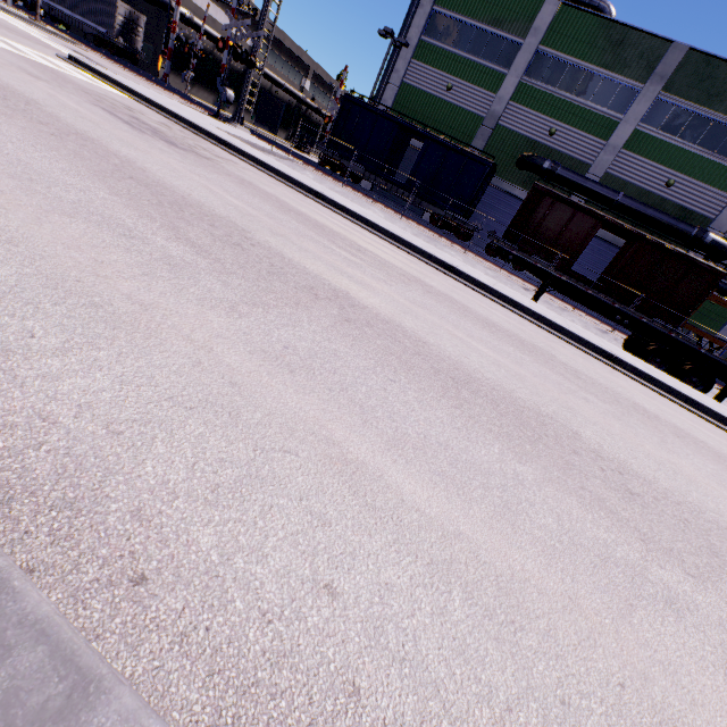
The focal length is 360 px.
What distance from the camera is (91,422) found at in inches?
62.4

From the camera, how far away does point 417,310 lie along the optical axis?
5668 mm

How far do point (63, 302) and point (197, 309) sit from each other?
0.80 metres

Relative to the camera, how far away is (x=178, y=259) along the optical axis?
133 inches

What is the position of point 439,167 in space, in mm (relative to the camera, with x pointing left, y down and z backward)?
(-4845, -12567, -23312)

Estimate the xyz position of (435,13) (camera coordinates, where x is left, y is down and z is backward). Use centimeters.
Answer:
(-509, -2475, -2567)

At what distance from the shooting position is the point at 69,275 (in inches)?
95.4

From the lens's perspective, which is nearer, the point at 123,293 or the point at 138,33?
the point at 123,293

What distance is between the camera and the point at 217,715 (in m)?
1.00

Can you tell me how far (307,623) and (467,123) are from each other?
32204 millimetres

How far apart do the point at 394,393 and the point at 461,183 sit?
2396 centimetres

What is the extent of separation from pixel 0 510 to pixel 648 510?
4378 mm

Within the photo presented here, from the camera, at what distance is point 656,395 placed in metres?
8.85

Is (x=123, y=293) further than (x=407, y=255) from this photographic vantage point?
No

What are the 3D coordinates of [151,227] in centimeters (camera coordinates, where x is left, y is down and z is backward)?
(219, -140, -375)

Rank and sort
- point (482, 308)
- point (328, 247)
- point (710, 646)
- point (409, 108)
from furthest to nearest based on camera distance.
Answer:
1. point (409, 108)
2. point (482, 308)
3. point (328, 247)
4. point (710, 646)

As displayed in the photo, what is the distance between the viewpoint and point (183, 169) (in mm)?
6840

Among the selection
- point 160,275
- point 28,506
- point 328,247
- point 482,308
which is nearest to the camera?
point 28,506

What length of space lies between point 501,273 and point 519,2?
19372 millimetres

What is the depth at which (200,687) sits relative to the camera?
3.39ft

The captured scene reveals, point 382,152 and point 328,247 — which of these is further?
point 382,152

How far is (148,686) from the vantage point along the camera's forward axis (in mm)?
990

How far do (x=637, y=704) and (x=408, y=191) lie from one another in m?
26.2
